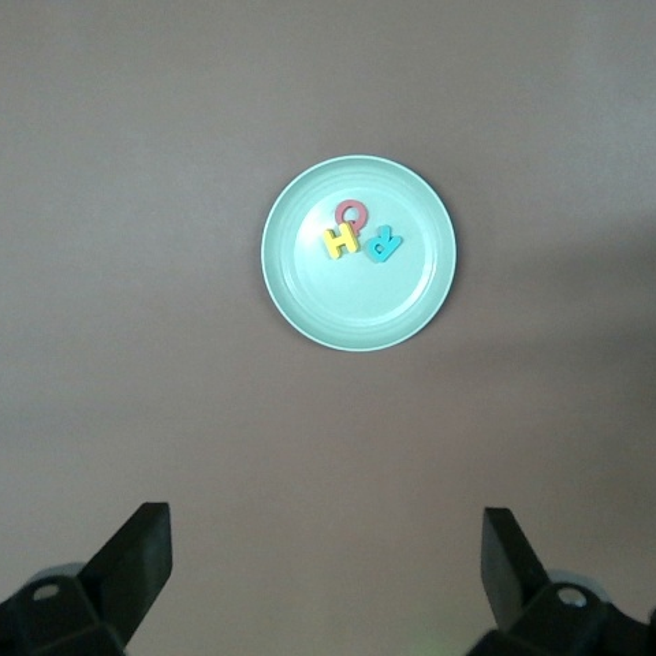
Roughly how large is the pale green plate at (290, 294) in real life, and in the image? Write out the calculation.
True size ≈ 20.1 cm
Edges: (261, 253), (457, 253)
Apparent size = 457 - 261 = 196 px
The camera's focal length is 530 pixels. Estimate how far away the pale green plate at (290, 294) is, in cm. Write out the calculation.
Depth = focal length · true size / apparent size = 530 · 20.1 / 196 = 54.4 cm
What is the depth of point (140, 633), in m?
0.670
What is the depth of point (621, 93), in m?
0.525
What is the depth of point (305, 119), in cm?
54.3
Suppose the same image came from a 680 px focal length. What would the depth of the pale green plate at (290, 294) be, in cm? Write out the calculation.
Depth = focal length · true size / apparent size = 680 · 20.1 / 196 = 69.7 cm
